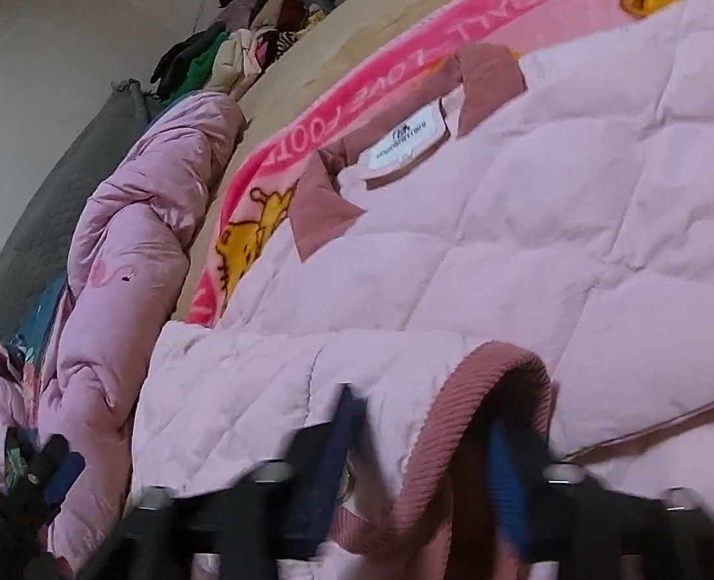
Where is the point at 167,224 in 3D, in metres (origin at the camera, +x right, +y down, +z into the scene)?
(-0.440, -0.149, 0.844)

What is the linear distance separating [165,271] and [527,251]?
78.1 centimetres

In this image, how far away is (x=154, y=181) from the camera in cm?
81.0

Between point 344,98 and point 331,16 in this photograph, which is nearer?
point 344,98

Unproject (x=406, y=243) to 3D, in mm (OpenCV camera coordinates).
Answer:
(24, -23, 198)

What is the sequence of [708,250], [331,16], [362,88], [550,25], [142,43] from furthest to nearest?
[142,43] > [331,16] > [362,88] > [550,25] > [708,250]

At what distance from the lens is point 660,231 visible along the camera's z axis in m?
0.111

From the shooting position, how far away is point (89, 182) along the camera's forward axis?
4.434ft

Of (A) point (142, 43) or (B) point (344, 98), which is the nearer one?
(B) point (344, 98)

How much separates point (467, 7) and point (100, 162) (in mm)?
1619

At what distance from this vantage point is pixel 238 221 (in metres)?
0.557

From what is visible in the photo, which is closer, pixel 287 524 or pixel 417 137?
pixel 287 524

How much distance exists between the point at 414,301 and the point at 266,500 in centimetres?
12.3

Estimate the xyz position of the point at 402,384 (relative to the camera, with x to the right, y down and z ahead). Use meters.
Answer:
(0.013, 0.028, 0.114)

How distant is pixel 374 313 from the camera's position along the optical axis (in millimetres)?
197

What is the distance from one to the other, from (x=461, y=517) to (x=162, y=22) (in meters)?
3.163

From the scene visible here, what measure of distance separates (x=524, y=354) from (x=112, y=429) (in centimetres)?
78.2

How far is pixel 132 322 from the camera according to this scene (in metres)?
0.686

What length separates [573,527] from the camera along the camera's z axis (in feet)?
0.180

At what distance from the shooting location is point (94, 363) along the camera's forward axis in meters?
0.636

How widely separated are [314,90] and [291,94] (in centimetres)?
17.7

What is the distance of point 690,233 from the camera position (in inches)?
4.03

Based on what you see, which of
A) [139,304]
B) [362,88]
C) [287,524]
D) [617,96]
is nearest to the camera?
[287,524]
